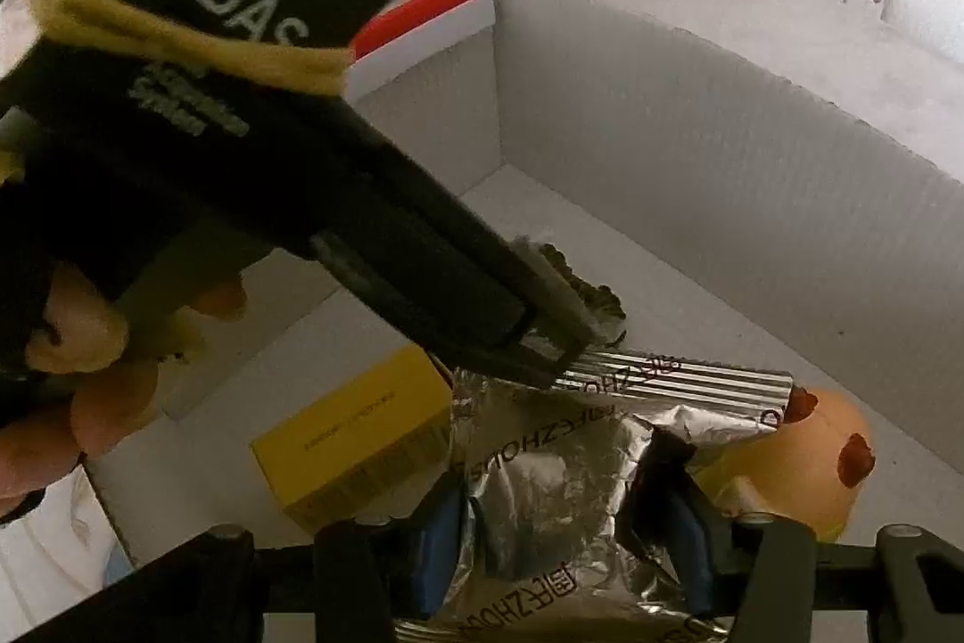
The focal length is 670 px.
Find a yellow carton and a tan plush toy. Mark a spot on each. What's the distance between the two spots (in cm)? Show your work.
Yellow carton: pixel (357, 448), depth: about 20.8 cm
Tan plush toy: pixel (811, 457), depth: about 16.4 cm
Difference in the image plane: about 13.1 cm
Depth difference = 20.8 - 16.4 = 4.4 cm
Straight-line distance = sqrt(difference in the image plane^2 + depth difference^2) = sqrt(13.1^2 + 4.4^2) = 13.8 cm
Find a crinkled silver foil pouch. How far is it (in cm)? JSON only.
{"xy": [560, 465], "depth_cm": 11.3}
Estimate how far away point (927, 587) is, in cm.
7.4
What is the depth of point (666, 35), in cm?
21.1
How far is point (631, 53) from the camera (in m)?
0.227
